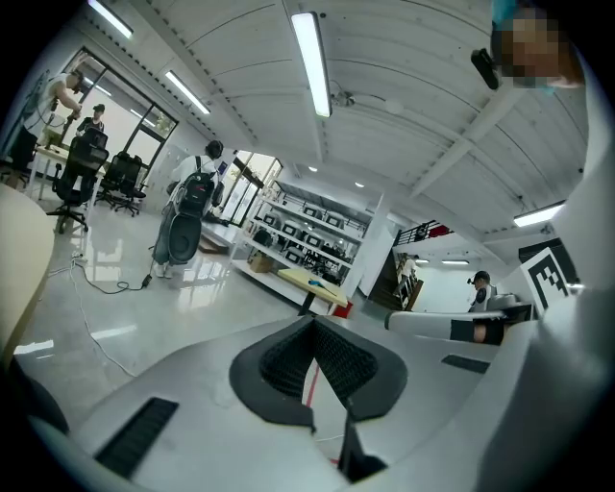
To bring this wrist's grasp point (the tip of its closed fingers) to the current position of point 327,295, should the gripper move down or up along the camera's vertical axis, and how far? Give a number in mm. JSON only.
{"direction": "down", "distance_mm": 328}

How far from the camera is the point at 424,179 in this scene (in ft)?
6.40

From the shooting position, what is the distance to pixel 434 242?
4.14 meters

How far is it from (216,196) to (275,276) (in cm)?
375.2

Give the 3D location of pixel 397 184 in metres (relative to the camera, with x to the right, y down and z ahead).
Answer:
(1.691, -1.216, 2.514)

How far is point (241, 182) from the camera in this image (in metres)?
5.84

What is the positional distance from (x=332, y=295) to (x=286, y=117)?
9.479 feet

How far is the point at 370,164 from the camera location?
8.119 feet

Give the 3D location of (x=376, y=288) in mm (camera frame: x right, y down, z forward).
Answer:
(2214, 1461, 4665)

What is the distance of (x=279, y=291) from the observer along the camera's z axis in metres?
2.23

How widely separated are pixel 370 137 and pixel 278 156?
2151mm

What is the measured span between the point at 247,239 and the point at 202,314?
1.57 metres

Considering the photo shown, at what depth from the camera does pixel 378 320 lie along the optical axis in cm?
296.7

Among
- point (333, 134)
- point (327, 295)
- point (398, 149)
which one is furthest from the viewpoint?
point (333, 134)

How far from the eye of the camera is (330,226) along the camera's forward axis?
7.142 feet

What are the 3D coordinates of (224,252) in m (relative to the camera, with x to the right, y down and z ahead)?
(-2.016, 0.136, 3.067)

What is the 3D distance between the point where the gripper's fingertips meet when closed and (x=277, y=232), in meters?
2.32

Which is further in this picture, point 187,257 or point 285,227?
point 285,227

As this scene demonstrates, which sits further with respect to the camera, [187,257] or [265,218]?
[265,218]

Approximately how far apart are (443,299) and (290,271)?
5542 mm

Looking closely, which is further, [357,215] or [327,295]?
[357,215]

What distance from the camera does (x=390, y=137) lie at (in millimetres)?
1662

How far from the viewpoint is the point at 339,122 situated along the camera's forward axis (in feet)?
5.91

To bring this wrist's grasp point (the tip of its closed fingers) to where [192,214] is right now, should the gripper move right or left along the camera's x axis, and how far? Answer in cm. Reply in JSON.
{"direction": "left", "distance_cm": 118.5}

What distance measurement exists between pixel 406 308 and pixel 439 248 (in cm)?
225.7

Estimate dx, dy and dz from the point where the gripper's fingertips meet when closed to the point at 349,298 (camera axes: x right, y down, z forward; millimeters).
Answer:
(627, 828, 2234)

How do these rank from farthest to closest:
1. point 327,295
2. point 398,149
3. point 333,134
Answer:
1. point 333,134
2. point 398,149
3. point 327,295
